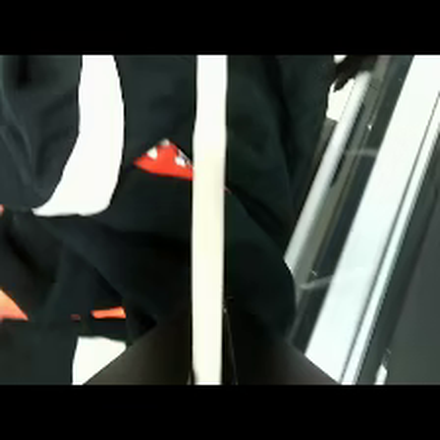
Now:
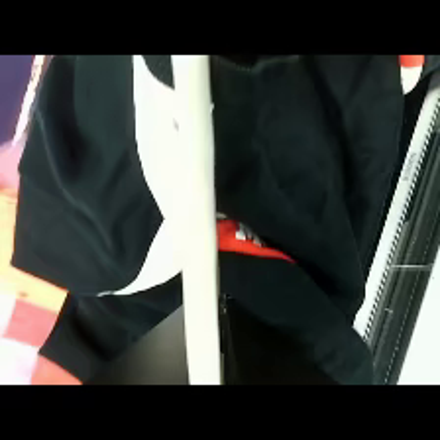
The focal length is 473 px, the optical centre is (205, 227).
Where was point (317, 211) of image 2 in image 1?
[254, 145]
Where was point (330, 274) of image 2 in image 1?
[263, 205]
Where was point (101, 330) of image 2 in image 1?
[33, 246]
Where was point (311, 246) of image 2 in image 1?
[246, 177]
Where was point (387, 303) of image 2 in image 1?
[313, 249]
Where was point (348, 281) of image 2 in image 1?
[278, 215]
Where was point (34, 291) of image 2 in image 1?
out of view
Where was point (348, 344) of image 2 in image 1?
[274, 272]
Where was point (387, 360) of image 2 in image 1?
[309, 300]
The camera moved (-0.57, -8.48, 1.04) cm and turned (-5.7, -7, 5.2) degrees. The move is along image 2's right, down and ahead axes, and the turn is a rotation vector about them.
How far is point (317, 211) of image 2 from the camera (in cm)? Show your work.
Match in image 1: (254, 145)
Lens distortion: small
With the camera's turn undone = (254, 145) rotated by (5.7, 7, -5.2) degrees = (305, 86)
Shift in y = 86 − 211 = -125 px
Pixels from centre = 86 − 227 = -141 px
Depth = (focal length × move down − pixels from centre × move ahead) / shift = (473 × (-8.48) − (-141) × 1.04) / (-125) = (-4011.04 − (-146.64)) / (-125) = -3864.4 / (-125) = 30.9 cm
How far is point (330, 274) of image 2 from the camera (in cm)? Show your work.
Match in image 1: (263, 205)
Lens distortion: small
With the camera's turn undone = (263, 205) rotated by (5.7, 7, -5.2) degrees = (319, 148)
Shift in y = 148 − 274 = -126 px
Pixels from centre = 148 − 227 = -79 px
Depth = (focal length × move down − pixels from centre × move ahead) / shift = (473 × (-8.48) − (-79) × 1.04) / (-126) = (-4011.04 − (-82.16)) / (-126) = -3928.88 / (-126) = 31.2 cm
